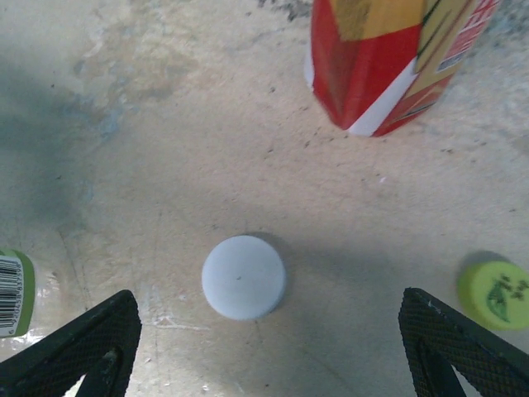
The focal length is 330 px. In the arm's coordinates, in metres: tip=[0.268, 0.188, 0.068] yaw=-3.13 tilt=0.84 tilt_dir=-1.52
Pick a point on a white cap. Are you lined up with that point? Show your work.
White cap: at (244, 277)
Where the gripper would land if it went straight down: (275, 310)
Gap right in the picture ~ -0.015 m
Gap up in the picture ~ 0.015 m
Picture right, in the arm's axes = (cos(yaw), sin(yaw)) = (cos(-3.13), sin(-3.13)) = (-1.000, -0.012)
Picture up, in the arm's axes = (-sin(yaw), cos(yaw)) = (0.012, -1.000)
Move = gap right * picture right + gap up * picture up = -0.015 * (-1.000, -0.012) + 0.015 * (0.012, -1.000) = (0.015, -0.015) m
Goal = tip + move = (0.268, 0.188) + (0.015, -0.015) = (0.283, 0.173) m
Distance to move = sqrt(0.015**2 + (-0.015)**2) = 0.021 m
Lined up (within 0.02 m)? 0.021 >= 0.02, so no
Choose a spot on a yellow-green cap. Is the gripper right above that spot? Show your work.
Yellow-green cap: at (493, 295)
Where the gripper would land if it went straight down: (275, 310)
Gap right in the picture ~ 0.097 m
Gap up in the picture ~ 0.006 m
Picture right, in the arm's axes = (cos(yaw), sin(yaw)) = (cos(-3.13), sin(-3.13)) = (-1.000, -0.012)
Picture up, in the arm's axes = (-sin(yaw), cos(yaw)) = (0.012, -1.000)
Move = gap right * picture right + gap up * picture up = 0.097 * (-1.000, -0.012) + 0.006 * (0.012, -1.000) = (-0.097, -0.007) m
Goal = tip + move = (0.268, 0.188) + (-0.097, -0.007) = (0.171, 0.181) m
Distance to move = sqrt((-0.097)**2 + (-0.007)**2) = 0.097 m
Lined up (within 0.02 m)? 0.097 >= 0.02, so no
